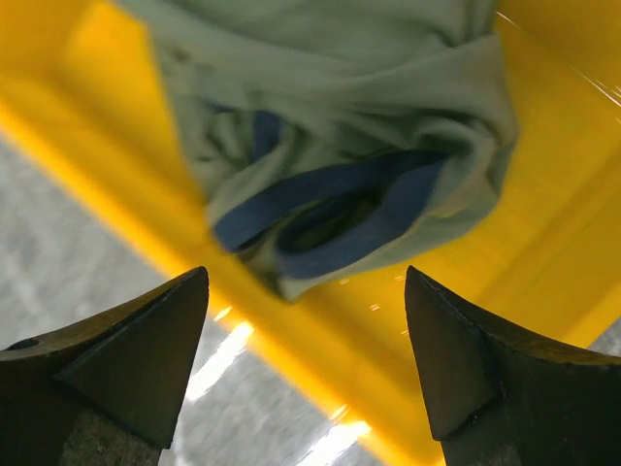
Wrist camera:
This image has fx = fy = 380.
Looking down the gripper's axis, the fingertips are behind the yellow tray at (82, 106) by 6 inches.
The TCP must translate sideways to align with the green cloth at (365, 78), by 1 inch right.
Compared with the fingertips, the yellow tray sits off to the side by 6 inches left.
